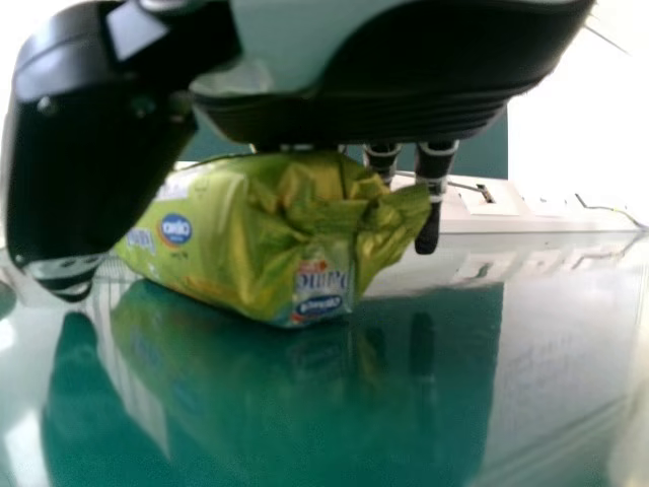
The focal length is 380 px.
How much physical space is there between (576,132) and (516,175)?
0.826ft

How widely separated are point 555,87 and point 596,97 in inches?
7.06

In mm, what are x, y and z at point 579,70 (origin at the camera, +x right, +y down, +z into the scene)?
(593, -442, 809)

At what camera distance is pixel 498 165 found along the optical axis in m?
0.708

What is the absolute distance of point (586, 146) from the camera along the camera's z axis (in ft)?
2.697

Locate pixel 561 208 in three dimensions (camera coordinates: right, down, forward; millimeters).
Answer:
(419, -69, 678)

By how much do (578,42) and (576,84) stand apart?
13.4cm

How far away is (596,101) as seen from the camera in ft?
2.745

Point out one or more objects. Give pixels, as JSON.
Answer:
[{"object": "biscuit packet", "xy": [260, 238]}]

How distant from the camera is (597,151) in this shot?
84.0 cm

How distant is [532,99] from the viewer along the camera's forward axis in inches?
29.59

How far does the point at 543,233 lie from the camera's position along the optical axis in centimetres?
60.6

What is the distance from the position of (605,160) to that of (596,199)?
0.189 meters

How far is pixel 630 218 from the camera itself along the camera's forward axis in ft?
2.406

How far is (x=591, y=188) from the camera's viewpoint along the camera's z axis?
2.660 feet
